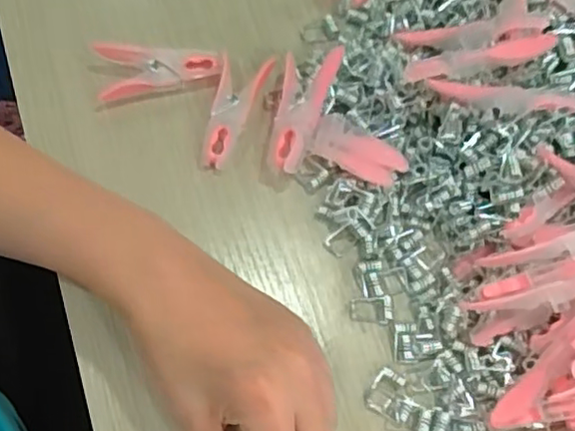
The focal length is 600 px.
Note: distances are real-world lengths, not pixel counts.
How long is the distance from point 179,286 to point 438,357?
160mm

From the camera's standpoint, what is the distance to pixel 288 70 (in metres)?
0.411

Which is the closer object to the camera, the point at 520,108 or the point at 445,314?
the point at 445,314

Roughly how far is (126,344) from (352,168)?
0.171 meters

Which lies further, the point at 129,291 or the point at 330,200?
the point at 330,200

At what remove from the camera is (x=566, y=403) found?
0.324 m

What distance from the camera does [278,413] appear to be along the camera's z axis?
241mm

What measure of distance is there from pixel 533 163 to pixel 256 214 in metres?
0.155

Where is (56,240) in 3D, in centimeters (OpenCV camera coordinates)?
(-10.6, 1.1, 26.4)

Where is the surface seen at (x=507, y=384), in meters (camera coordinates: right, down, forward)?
(0.113, 0.091, 0.338)

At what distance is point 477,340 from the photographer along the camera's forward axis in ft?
1.151

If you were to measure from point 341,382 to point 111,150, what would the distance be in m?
0.194

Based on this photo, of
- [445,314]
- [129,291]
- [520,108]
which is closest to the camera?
[129,291]

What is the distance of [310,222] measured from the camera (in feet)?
1.223

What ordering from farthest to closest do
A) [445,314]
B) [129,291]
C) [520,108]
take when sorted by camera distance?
[520,108] → [445,314] → [129,291]

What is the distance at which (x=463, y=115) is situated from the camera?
38.8 cm

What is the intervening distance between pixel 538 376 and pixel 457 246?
0.084 metres

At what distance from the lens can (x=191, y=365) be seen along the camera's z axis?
0.825 feet

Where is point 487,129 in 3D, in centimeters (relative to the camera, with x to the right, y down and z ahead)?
(10.8, -4.4, 38.9)

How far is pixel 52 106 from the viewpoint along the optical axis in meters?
0.363

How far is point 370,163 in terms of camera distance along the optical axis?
38.1 cm

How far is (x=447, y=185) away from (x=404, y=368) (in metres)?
0.107
